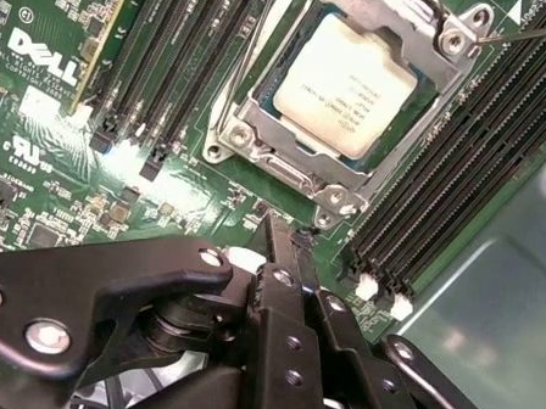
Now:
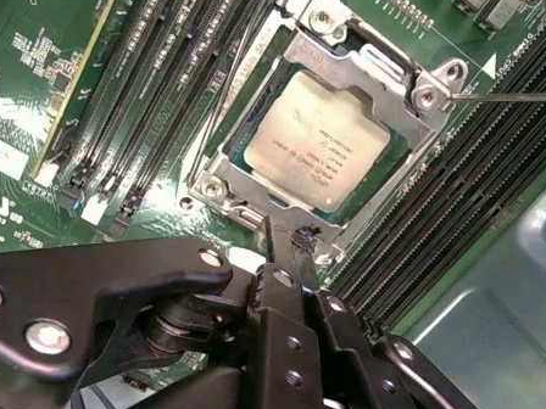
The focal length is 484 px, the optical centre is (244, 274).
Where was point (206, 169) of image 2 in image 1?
[235, 116]
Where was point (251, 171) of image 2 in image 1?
[280, 116]
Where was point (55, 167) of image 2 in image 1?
[89, 109]
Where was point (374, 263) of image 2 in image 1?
[397, 214]
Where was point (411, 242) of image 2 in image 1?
[434, 192]
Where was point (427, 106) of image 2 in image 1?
[453, 51]
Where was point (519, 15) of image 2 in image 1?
out of view
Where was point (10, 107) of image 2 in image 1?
[43, 53]
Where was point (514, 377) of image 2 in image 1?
[540, 316]
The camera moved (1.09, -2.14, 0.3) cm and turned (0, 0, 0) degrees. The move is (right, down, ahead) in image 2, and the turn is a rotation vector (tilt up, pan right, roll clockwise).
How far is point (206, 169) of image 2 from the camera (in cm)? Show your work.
Match in image 1: (235, 116)
Lens distortion: small
Corrected for the turn = (235, 116) rotated by (0, 0, 0) degrees = (235, 116)
Disparity in y = 116 - 169 = -53 px
Pixels from centre = 116 - 274 = -158 px
Depth = (focal length × move down - pixels from centre × move ahead) / disparity = (484 × (-2.14) - (-158) × 0.3) / (-53) = (-1035.76 - (-47.4)) / (-53) = -988.36 / (-53) = 18.6 cm
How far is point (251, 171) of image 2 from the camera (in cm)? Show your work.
Match in image 1: (280, 116)
Lens distortion: small
Corrected for the turn = (280, 116) rotated by (0, 0, 0) degrees = (280, 116)
Disparity in y = 116 - 171 = -55 px
Pixels from centre = 116 - 274 = -158 px
Depth = (focal length × move down - pixels from centre × move ahead) / disparity = (484 × (-2.14) - (-158) × 0.3) / (-55) = (-1035.76 - (-47.4)) / (-55) = -988.36 / (-55) = 18.0 cm
